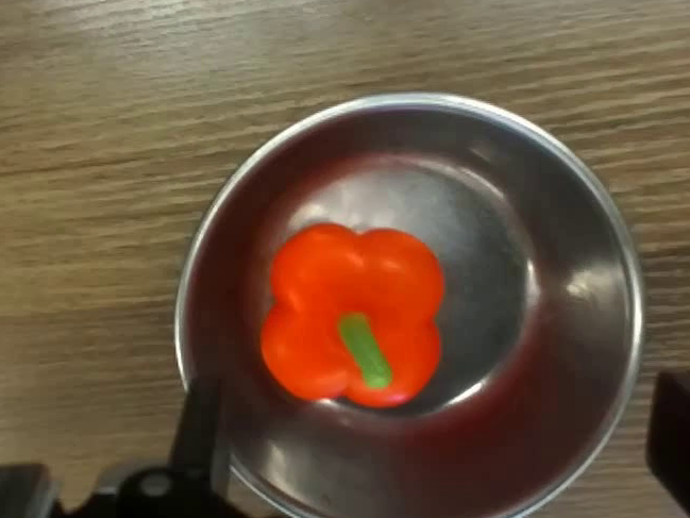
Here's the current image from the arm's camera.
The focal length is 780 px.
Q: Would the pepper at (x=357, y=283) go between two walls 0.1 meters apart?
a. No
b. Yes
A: b. Yes
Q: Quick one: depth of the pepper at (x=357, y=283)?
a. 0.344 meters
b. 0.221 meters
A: b. 0.221 meters
